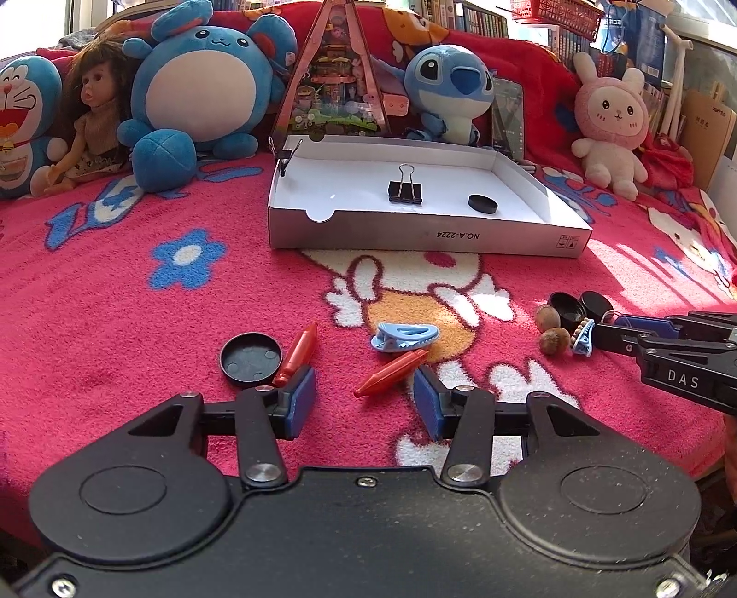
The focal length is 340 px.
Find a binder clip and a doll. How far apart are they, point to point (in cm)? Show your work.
Binder clip: pixel (404, 186), depth ≈ 33.7 cm
Doll: pixel (97, 120), depth ≈ 33.4 cm
Gap across the image ≈ 44.8 cm
Depth gap = 33.7 - 33.4 = 0.3 cm
Total distance = √(gap across the image² + depth gap²) = √(44.8² + 0.3²) = 44.8 cm
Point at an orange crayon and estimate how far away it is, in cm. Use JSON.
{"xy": [392, 373], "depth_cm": 16.4}
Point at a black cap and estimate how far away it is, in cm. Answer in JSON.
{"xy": [482, 204], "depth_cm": 35.3}
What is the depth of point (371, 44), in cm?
46.6
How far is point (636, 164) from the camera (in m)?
0.496
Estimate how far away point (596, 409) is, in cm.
16.4
